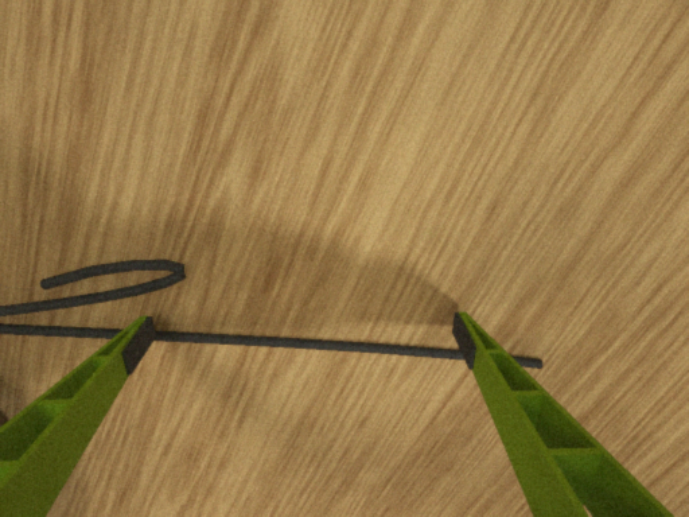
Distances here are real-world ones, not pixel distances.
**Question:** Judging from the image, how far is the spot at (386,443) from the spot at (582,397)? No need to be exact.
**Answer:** 3 in

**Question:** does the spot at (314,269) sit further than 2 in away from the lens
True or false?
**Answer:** True

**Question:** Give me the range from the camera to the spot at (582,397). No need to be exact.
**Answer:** 7 in

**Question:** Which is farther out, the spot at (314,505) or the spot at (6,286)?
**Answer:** The spot at (314,505)

